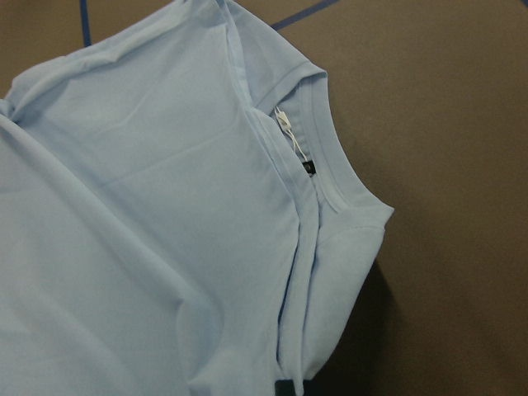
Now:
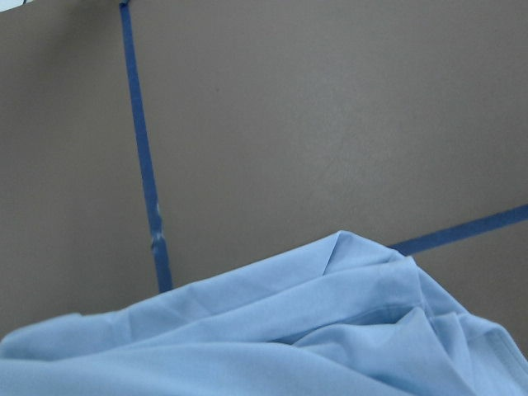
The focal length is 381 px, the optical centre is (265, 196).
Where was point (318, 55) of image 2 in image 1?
out of view
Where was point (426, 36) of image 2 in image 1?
out of view
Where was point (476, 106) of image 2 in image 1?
out of view
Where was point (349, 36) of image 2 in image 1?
out of view
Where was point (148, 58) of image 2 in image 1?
out of view
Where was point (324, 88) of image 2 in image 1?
out of view
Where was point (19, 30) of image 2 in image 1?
out of view
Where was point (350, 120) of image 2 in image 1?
out of view
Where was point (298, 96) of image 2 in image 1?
out of view
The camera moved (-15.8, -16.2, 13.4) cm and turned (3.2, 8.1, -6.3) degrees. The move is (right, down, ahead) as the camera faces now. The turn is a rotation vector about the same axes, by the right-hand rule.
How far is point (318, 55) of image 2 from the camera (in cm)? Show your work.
Same point in image 1: out of view, so can't triangulate
Depth by eye ≈ 34.8 cm
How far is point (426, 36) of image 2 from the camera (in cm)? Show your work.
Same point in image 1: out of view, so can't triangulate
Depth by eye ≈ 34.4 cm
